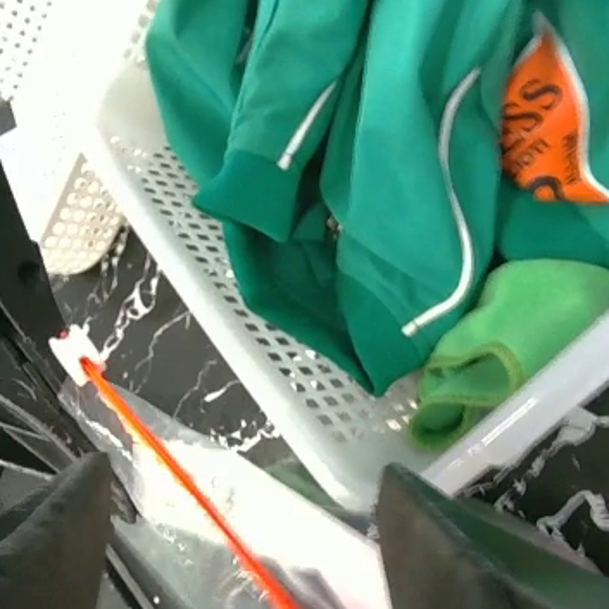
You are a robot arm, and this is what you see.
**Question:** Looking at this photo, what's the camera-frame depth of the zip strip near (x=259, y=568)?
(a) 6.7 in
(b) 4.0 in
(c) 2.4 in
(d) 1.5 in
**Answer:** a

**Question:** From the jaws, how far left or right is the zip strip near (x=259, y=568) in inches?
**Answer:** right by 0.2 in

